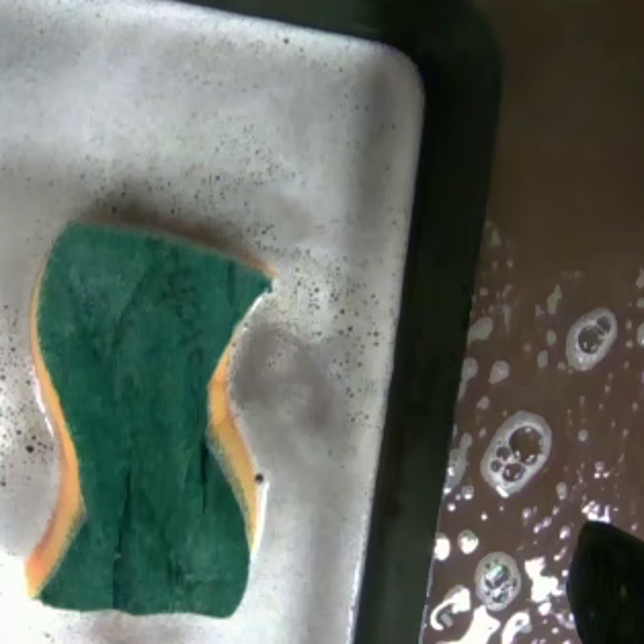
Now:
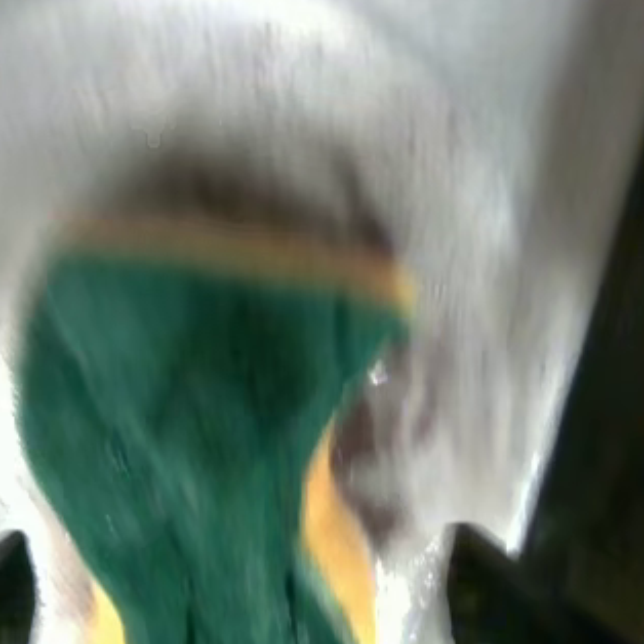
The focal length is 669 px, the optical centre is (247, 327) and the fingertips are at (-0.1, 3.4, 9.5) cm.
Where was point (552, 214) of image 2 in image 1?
[363, 240]
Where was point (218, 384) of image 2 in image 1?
[160, 306]
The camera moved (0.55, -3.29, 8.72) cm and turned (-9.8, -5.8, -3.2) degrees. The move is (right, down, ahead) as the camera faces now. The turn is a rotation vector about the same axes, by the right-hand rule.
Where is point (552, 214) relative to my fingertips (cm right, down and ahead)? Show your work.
In image 1: (363, 240)
Lens distortion: small
Corrected for the turn = (363, 240) rotated by (9.8, 5.8, 3.2) degrees = (449, 125)
Shift in x = 449 - 552 = -103 px
Pixels from centre = 449 - 247 = 202 px
Depth = (focal length · move right - pixels from centre · move ahead) / shift = (669 · 0.55 - 202 · 8.72) / (-103) = (367.95 - 1761.44) / (-103) = -1393.49 / (-103) = 13.5 cm
Right of the camera = (x - centre x) · depth / focal length = (552 - 247) · 13.5 / 669 = 6.2 cm
Down from the camera = (y - centre y) · depth / focal length = (214 - 327) · 13.5 / 669 = -2.3 cm
From the fingertips = (right, down, depth) - fingertips = (6.2, -2.3, 13.5) - (-0.1, 3.4, 9.5) = (6.3, -5.7, 4.0) cm
If I closed now, would that point be between the fingertips? no
